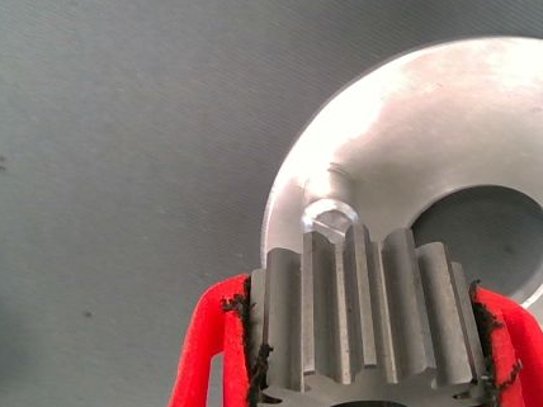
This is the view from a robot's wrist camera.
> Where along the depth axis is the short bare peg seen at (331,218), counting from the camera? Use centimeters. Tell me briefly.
Its depth is about 12.2 cm.
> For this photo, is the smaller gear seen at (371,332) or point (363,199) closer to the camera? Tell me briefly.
The smaller gear seen at (371,332), I think.
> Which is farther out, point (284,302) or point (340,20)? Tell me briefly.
Point (340,20) is further.
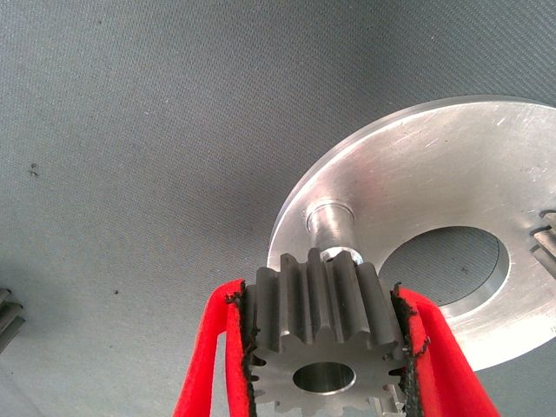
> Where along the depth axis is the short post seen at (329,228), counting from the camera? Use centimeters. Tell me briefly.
Its depth is about 10.6 cm.
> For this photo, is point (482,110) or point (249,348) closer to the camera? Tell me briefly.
Point (249,348), I think.
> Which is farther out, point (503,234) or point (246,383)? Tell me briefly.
Point (503,234) is further.
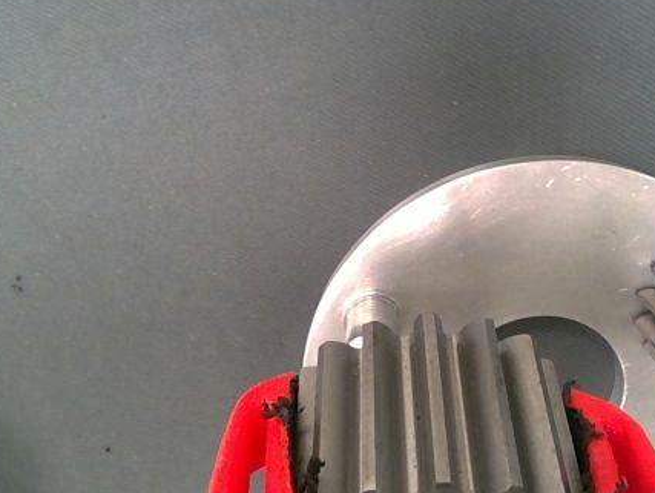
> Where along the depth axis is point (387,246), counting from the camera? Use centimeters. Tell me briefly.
Its depth is about 16.2 cm.
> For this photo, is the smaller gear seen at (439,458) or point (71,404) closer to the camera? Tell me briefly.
The smaller gear seen at (439,458), I think.
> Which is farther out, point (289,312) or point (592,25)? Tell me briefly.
Point (289,312) is further.
